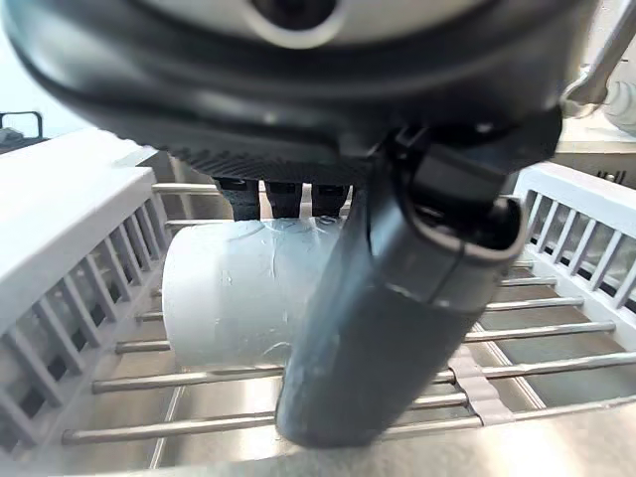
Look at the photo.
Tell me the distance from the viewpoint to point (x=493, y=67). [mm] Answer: 50
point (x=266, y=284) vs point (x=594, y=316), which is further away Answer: point (x=594, y=316)
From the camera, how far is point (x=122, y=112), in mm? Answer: 54
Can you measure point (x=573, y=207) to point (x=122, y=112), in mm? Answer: 291
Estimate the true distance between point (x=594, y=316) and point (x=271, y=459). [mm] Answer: 234
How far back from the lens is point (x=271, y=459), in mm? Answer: 90
